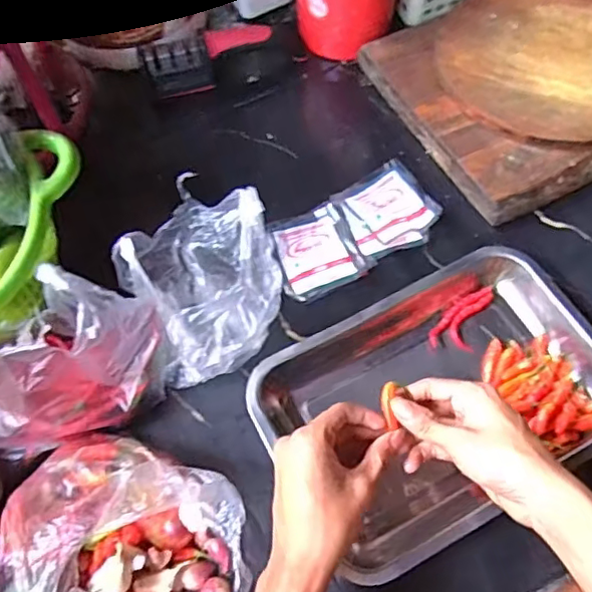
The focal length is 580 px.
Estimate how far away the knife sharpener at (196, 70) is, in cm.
71.2
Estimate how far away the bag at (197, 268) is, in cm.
52.0
